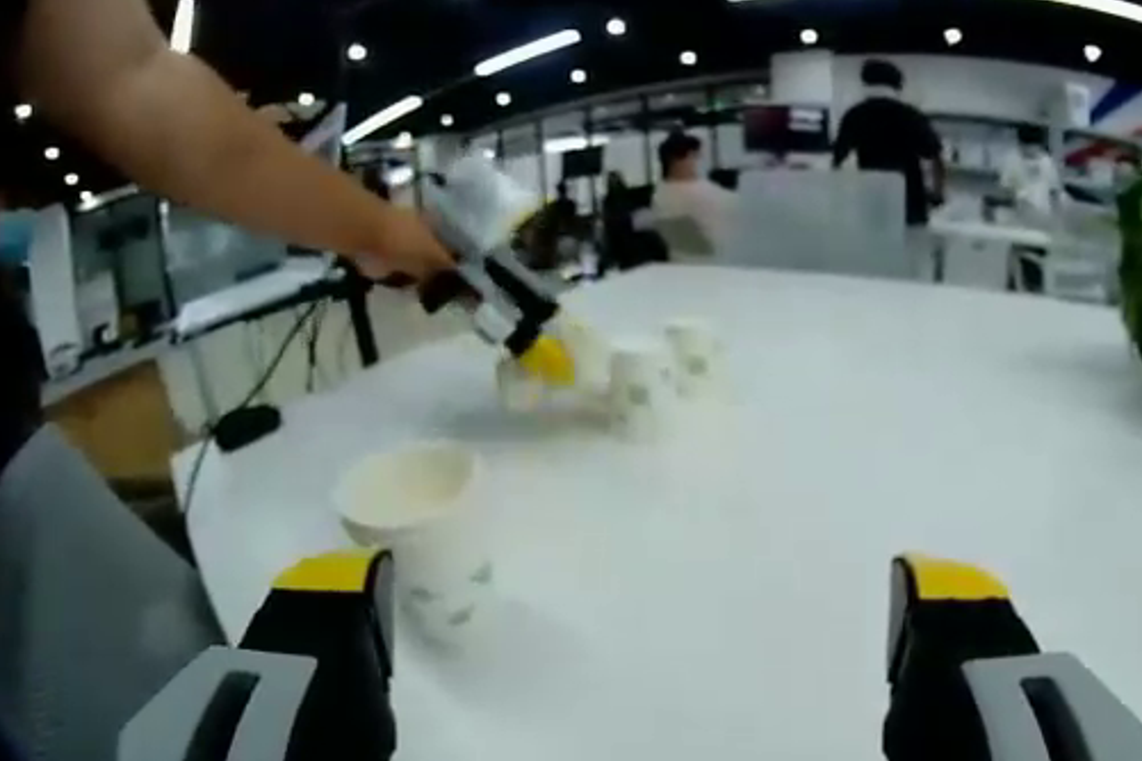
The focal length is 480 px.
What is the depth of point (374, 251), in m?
0.344
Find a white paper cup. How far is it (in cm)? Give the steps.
Pixel: (698, 356)
Opposite edges: (690, 319), (706, 393)
Apparent size = sqrt((706 - 690)^2 + (393 - 319)^2) = 76 px
Actual size: about 7.2 cm
Distance = focal length * actual size / apparent size = 480 * 7.2 / 76 = 45.5 cm
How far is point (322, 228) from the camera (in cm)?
30.5
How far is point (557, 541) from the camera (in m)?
0.296
